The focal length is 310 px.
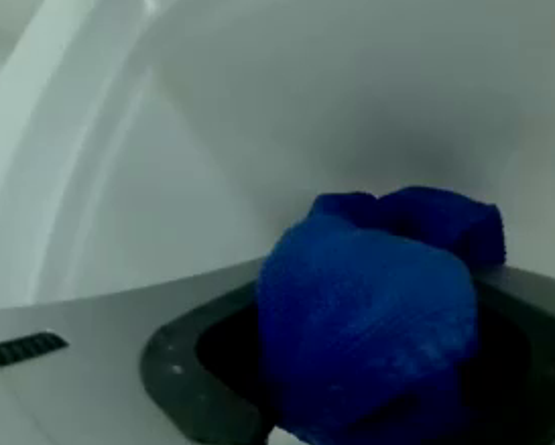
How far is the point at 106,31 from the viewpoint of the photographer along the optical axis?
88 millimetres

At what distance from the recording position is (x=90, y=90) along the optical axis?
90 mm

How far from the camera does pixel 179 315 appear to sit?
0.271 feet

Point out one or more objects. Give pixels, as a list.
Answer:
- crumpled deep-blue cloth (373, 330)

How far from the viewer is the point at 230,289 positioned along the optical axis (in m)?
0.09
